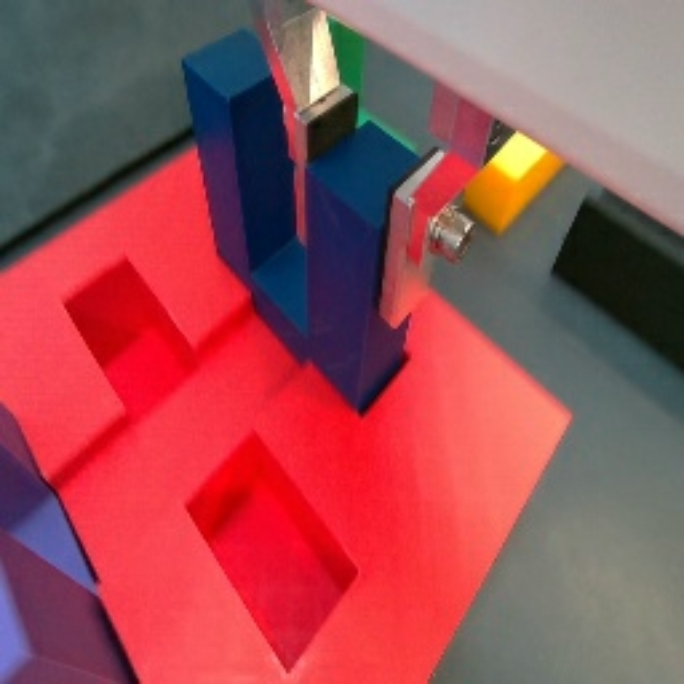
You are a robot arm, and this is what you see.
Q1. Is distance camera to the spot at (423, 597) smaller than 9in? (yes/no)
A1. yes

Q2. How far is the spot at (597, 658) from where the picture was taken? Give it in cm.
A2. 18.3cm

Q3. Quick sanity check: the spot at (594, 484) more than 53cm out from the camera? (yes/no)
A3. no

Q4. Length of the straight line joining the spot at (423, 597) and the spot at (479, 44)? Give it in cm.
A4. 12.8cm

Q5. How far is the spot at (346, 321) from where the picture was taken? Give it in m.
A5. 0.153m

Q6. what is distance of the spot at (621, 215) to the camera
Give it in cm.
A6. 24.3cm

